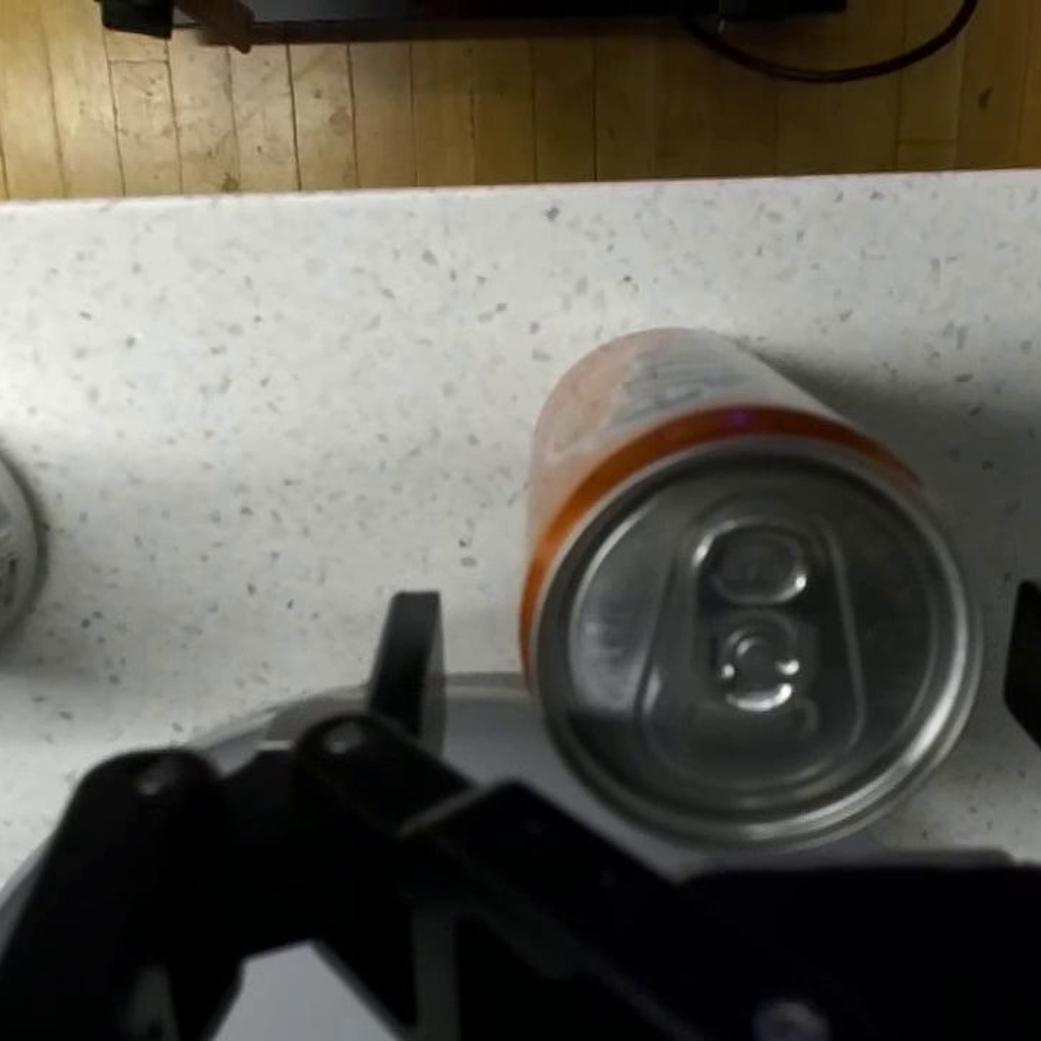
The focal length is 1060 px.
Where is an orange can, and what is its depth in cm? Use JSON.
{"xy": [754, 619], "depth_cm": 12.8}
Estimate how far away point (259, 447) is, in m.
0.23
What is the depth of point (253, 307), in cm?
22.2
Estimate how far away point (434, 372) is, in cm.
22.5
